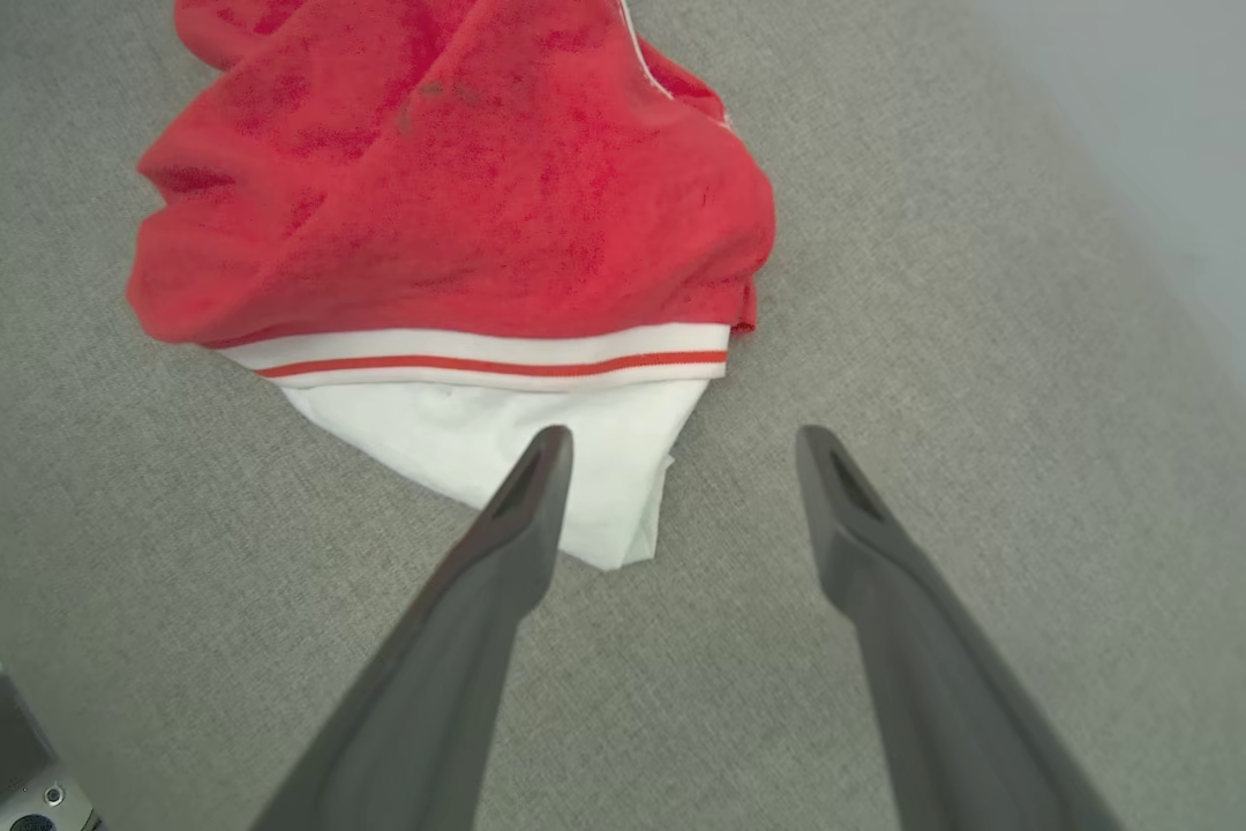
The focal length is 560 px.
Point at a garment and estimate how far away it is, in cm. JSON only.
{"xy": [465, 188], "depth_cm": 14.0}
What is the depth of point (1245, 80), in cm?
33.2
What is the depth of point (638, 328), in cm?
16.7
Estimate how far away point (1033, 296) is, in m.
0.250
